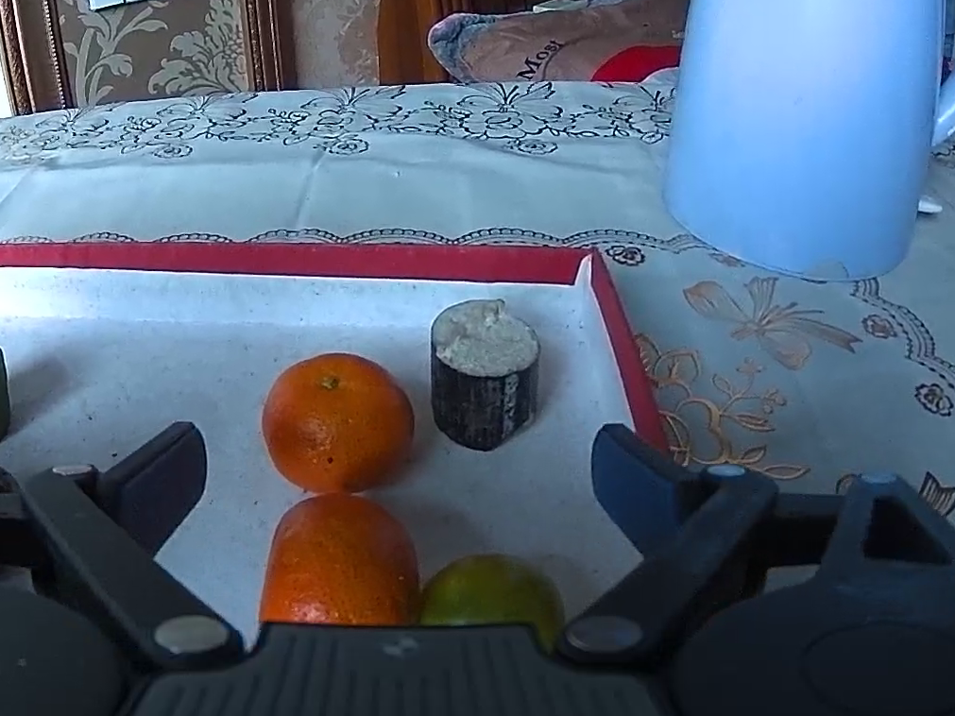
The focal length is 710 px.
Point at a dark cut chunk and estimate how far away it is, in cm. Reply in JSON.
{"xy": [484, 375], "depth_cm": 20.3}
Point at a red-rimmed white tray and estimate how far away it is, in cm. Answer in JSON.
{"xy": [248, 258], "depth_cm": 27.0}
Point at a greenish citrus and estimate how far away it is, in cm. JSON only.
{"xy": [491, 593], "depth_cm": 13.8}
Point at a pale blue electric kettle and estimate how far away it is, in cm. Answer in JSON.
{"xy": [815, 32], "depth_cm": 26.3}
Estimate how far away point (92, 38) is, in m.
0.842
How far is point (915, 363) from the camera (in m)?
0.232
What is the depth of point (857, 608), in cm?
5.2
